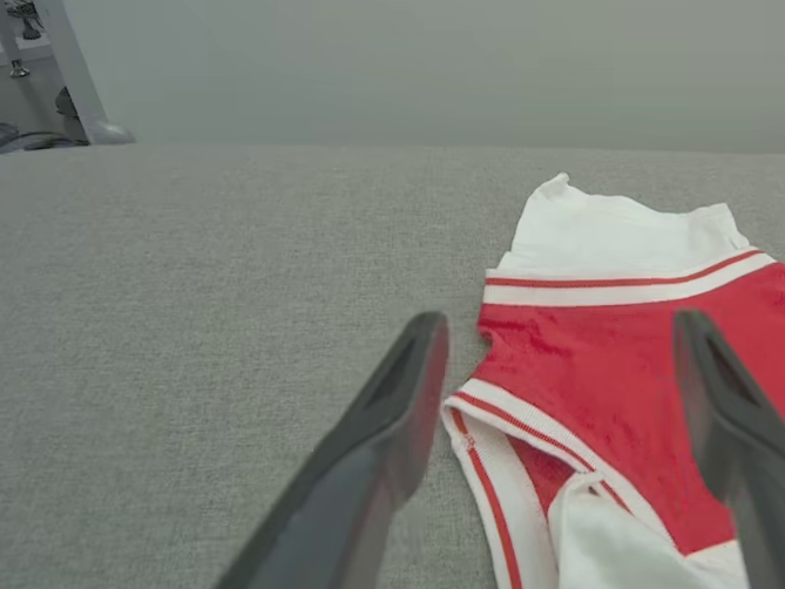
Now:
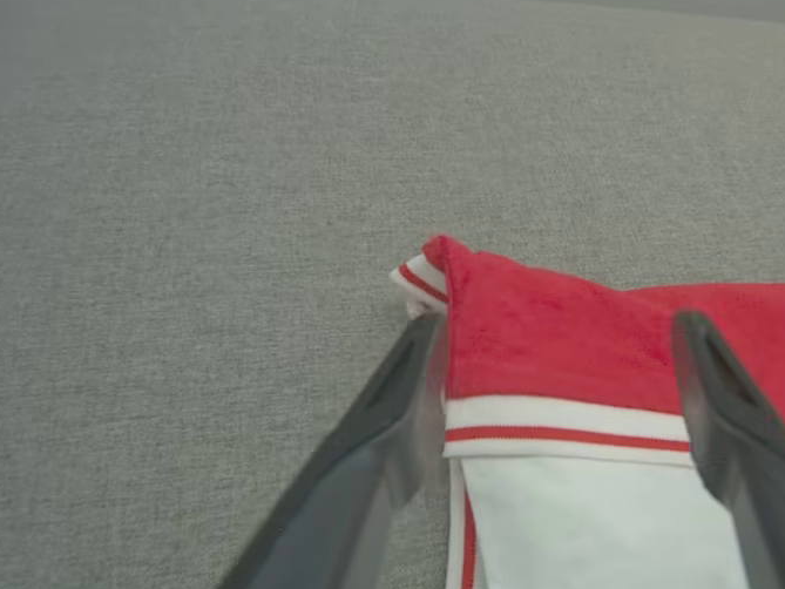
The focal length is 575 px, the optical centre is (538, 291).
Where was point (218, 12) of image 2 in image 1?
[309, 172]
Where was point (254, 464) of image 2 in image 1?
hidden
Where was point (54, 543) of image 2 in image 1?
out of view
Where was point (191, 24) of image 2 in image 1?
[286, 183]
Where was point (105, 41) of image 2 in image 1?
[214, 199]
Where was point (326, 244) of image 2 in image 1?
hidden
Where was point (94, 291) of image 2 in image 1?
[191, 418]
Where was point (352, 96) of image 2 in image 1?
[419, 242]
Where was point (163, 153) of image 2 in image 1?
[257, 295]
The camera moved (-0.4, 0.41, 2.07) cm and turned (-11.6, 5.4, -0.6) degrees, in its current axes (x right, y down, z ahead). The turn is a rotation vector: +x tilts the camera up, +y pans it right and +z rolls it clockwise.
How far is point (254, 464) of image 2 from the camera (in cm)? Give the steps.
Match in image 1: hidden, so can't triangulate
Depth by eye ≈ 17.7 cm
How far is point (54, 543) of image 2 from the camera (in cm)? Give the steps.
Match in image 1: out of view, so can't triangulate
Depth by eye ≈ 15.5 cm
